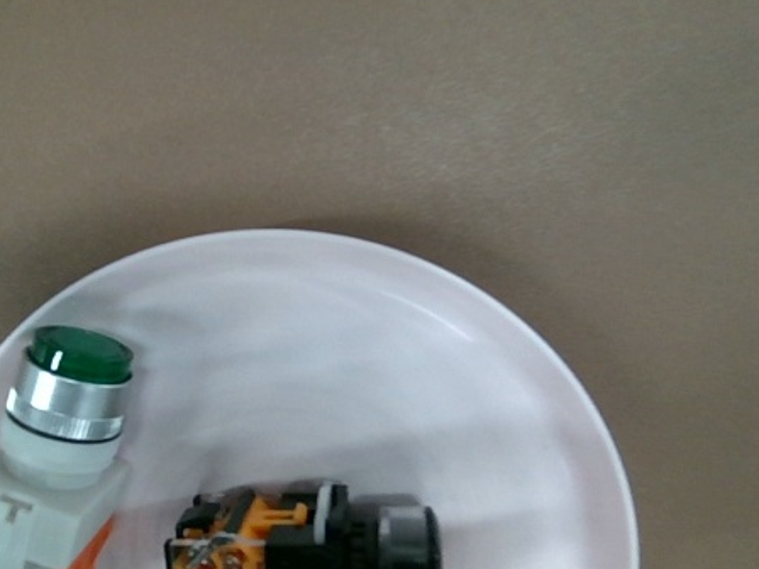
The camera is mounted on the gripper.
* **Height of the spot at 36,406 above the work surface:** 3.0 centimetres
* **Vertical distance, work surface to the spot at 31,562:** 3.6 centimetres
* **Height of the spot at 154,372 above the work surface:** 0.0 centimetres
